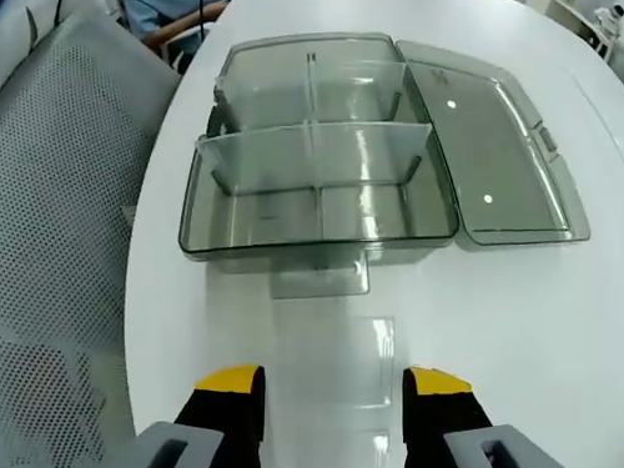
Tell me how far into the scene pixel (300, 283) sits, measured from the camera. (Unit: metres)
0.136 m.
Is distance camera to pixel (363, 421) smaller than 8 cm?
No.
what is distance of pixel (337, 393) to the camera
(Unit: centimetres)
11.5 cm.
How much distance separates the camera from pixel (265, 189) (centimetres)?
15.8 cm.
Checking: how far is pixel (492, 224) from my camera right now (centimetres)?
11.1 cm.
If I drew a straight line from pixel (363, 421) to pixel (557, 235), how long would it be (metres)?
0.152 m.
